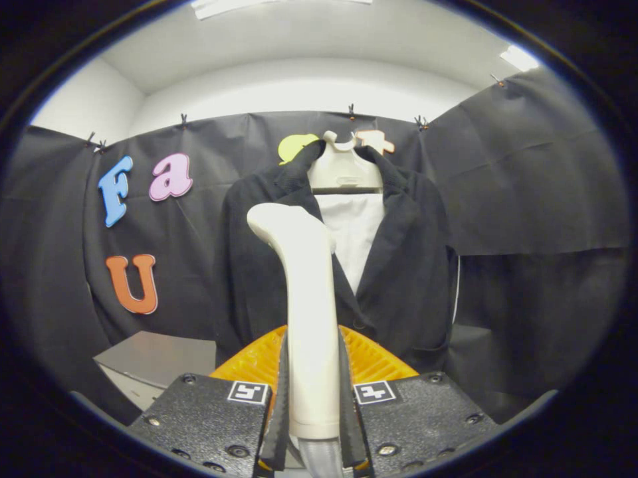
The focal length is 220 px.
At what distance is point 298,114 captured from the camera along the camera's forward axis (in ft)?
1.91

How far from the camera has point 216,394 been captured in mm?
50

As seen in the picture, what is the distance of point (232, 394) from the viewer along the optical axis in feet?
0.17

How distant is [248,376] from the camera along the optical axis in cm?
7.2

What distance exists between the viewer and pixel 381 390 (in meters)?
0.06
